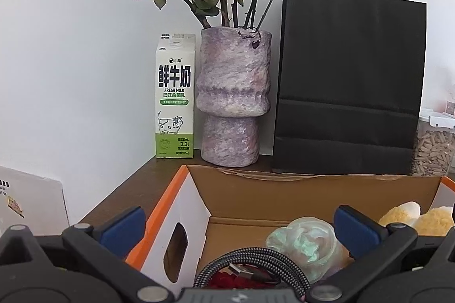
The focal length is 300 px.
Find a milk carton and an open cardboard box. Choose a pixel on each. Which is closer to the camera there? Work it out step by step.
Milk carton: at (175, 95), depth ≈ 52.0 cm
Open cardboard box: at (199, 186), depth ≈ 32.7 cm
Comparison: 32.7 < 52.0
Closer to the camera: open cardboard box
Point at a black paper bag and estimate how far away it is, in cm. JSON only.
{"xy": [349, 84], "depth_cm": 46.4}
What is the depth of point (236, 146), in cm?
51.7
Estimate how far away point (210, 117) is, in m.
0.518
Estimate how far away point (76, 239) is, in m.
0.081
